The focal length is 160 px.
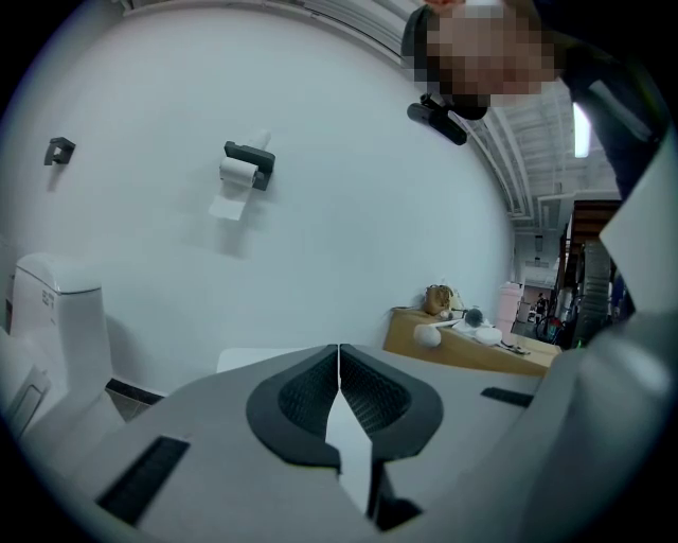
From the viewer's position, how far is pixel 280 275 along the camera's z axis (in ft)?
1.861

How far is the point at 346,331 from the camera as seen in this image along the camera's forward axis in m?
0.712

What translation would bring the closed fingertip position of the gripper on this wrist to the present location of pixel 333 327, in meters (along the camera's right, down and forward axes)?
(-0.034, 0.203, 0.569)

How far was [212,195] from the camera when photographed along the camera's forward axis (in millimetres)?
437

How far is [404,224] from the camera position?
0.800 m

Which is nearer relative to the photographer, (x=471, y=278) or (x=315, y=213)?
(x=315, y=213)

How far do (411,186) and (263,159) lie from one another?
763 millimetres

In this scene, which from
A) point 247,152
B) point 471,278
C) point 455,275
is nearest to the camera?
point 247,152

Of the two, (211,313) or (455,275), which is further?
(455,275)

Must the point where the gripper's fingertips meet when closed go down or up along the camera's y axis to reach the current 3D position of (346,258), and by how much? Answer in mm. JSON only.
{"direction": "up", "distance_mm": 99}

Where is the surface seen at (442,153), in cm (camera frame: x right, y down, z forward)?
(78.1, -87.7, 93.1)

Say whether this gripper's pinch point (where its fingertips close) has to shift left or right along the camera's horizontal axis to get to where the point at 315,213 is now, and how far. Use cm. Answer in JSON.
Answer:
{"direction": "left", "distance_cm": 10.1}

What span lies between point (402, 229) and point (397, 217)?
6.6 centimetres

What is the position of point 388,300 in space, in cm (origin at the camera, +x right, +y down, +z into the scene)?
(25.5, 16.4, 80.1)

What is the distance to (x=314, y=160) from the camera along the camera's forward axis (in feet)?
1.880

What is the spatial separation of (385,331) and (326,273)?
0.472 meters

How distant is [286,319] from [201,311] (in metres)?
0.315

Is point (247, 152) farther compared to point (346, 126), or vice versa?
point (346, 126)

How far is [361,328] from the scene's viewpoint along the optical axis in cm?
74.7

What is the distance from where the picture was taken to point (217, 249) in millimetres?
467

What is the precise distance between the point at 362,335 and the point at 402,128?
47.70 inches

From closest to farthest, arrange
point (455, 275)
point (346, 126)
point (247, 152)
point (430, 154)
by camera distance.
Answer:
point (247, 152) < point (346, 126) < point (430, 154) < point (455, 275)

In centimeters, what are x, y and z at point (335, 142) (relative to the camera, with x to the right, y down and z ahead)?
(-1.7, -55.8, 59.9)

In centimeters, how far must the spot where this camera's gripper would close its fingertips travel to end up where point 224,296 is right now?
55.9

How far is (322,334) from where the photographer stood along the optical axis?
2.171 ft

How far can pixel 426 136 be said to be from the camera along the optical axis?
0.846 metres

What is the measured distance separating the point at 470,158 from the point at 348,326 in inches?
76.99
